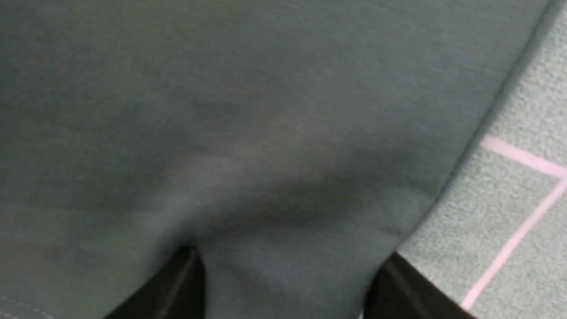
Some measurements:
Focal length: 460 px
the depth at the surface at (350, 98) (inches)? -> ~3.7 inches
Q: distance between the surface at (75, 104) and the surface at (465, 262) (inches)? -> ~3.9 inches
Along the viewing direction, how far away is the surface at (338, 123) (inches)? -> ~3.8 inches
What's the depth of the surface at (75, 104) in this frame (inches)? -> ~3.9 inches
Pick the farther one: the surface at (551, 303) or the surface at (193, 104). -> the surface at (551, 303)
How far off is the surface at (465, 262) from whoever took this picture (inches)? -> ~4.6 inches
